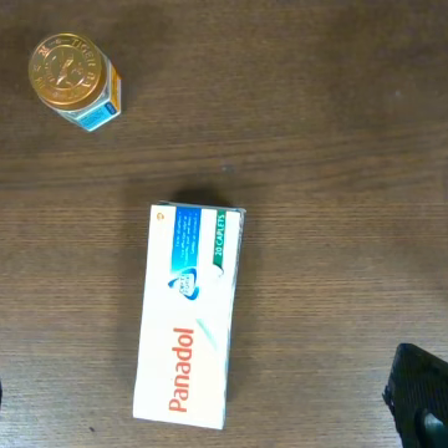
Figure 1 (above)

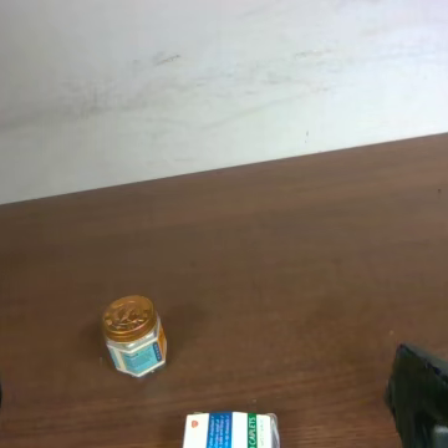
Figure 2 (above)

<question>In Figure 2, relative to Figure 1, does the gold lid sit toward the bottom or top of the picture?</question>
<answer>Bottom.</answer>
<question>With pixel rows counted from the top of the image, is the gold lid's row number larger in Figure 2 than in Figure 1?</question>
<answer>Yes.</answer>
